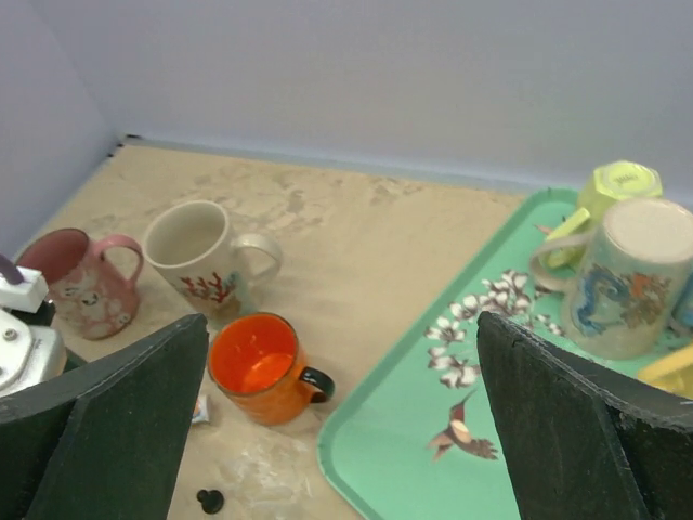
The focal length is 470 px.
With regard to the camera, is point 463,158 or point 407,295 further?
point 463,158

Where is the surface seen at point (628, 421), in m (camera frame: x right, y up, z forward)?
(0.044, -0.025, 0.072)

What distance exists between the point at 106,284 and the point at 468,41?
0.502 meters

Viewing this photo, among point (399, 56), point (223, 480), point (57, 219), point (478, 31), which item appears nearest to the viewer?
point (223, 480)

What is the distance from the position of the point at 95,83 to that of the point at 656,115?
856 mm

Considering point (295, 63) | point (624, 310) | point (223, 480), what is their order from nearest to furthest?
point (624, 310), point (223, 480), point (295, 63)

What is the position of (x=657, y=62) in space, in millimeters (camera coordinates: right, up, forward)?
(315, 200, 475)

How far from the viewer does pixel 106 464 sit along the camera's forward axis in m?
0.088

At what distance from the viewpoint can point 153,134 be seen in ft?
2.882

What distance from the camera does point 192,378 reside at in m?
0.131

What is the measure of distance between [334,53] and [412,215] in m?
0.230

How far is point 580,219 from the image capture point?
0.470 metres

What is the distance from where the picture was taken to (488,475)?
411 mm

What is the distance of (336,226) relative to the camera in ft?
2.102

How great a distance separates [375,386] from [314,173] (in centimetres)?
36.1

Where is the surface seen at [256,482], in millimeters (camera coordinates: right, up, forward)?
(-87, -213, 445)

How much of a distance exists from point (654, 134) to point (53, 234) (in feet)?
2.309

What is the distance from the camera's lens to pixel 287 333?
0.460 meters

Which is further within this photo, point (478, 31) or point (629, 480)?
point (478, 31)

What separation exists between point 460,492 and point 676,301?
0.251 metres

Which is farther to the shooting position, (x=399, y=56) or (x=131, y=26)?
(x=131, y=26)

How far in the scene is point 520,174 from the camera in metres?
0.636

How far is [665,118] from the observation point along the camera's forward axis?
0.515 meters
